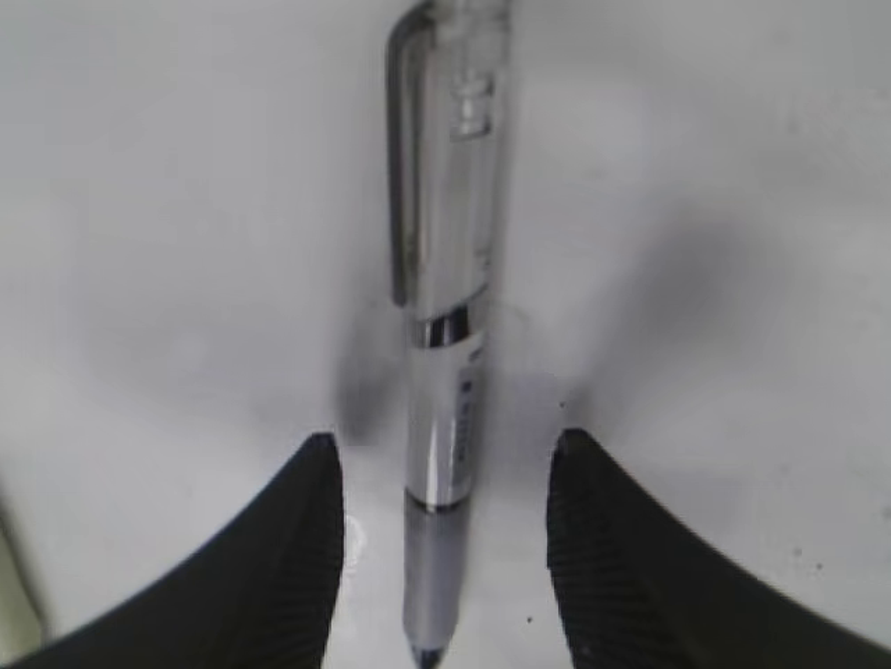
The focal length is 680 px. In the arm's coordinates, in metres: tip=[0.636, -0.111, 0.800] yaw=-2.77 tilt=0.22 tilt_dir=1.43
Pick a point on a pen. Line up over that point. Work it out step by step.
Pen: at (447, 52)
Spot straight below the gripper: (442, 451)
Gap right in the picture ≈ 0.001 m
Gap up in the picture ≈ 0.067 m
Picture right, in the arm's axes = (cos(yaw), sin(yaw)) = (cos(-2.77), sin(-2.77)) = (-0.932, -0.363)
Picture up, in the arm's axes = (-sin(yaw), cos(yaw)) = (0.363, -0.932)
Move = gap right × picture right + gap up × picture up = 0.001 × (-0.932, -0.363) + 0.067 × (0.363, -0.932) = (0.023, -0.063) m
Target = tip + move = (0.636, -0.111) + (0.023, -0.063) = (0.659, -0.174) m
Length of the move = √(0.023² + (-0.063)²) = 0.067 m
Lined up already (within 0.02 m)? 0.067 ≥ 0.02, so no
